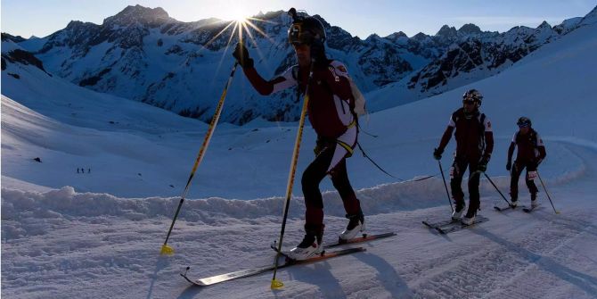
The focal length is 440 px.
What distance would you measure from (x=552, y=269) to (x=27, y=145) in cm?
2266

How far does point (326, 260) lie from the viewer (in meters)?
5.75

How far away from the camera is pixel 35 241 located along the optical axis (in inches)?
205

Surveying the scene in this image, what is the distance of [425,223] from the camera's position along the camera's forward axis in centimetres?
804

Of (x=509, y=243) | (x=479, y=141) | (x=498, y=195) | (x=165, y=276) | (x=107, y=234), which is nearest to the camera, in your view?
(x=165, y=276)

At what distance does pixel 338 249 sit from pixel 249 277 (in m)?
1.78

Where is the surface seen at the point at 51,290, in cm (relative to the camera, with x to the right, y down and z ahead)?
(-240, 137, 424)

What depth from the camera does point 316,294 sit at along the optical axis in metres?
4.61

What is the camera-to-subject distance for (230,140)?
76.9 meters

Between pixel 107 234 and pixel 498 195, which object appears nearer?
pixel 107 234

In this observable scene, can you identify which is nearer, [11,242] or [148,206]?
[11,242]

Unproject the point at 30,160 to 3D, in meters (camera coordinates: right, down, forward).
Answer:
(-10.92, 0.44, 17.81)

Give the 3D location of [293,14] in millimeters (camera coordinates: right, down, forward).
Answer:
(-67, -1836, 5961)

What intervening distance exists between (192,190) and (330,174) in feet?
62.6

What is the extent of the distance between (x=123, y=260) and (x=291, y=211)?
12.7 feet

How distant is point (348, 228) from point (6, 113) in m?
31.4

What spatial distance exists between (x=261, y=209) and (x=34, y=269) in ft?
13.5

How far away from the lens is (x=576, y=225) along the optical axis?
27.7 feet

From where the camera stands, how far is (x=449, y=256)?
20.0ft

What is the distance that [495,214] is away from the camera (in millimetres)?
9711

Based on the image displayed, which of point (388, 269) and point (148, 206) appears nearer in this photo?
point (388, 269)

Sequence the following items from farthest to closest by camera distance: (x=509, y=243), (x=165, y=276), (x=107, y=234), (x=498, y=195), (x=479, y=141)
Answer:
(x=498, y=195) > (x=479, y=141) > (x=509, y=243) > (x=107, y=234) > (x=165, y=276)

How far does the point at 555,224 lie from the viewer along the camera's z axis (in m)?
8.45
